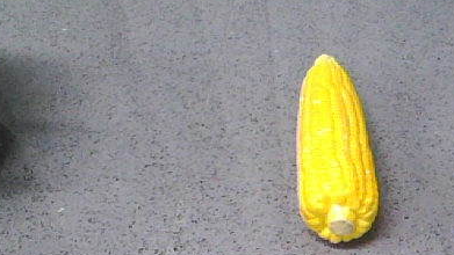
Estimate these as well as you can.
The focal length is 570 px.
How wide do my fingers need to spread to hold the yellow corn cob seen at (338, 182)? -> Around 4.7 centimetres.
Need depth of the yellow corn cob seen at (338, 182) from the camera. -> Around 33.8 centimetres.
